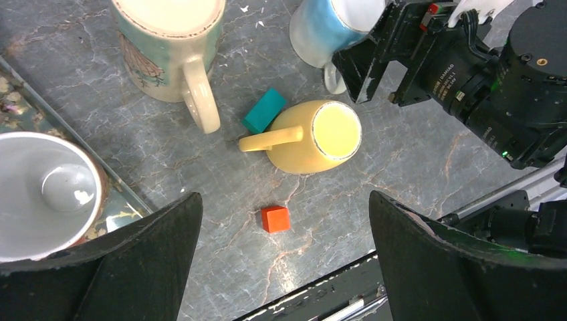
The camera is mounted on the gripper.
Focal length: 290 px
Operator: Report the point-to-point distance between the tray seen at (28, 115) and the cream mug seen at (311, 140).
A. 10.3 inches
B. 5.9 inches
C. 18.0 inches
D. 31.4 inches
Robot: A
Operator: How wide is the cream mug seen at (311, 140) where the fingers would close on it?
A. 10.7 inches
B. 2.8 inches
C. 21.0 inches
D. 5.5 inches
Robot: B
Operator: How far is the tray from me, looking through this camera?
A. 5.1 inches
B. 10.3 inches
Robot: B
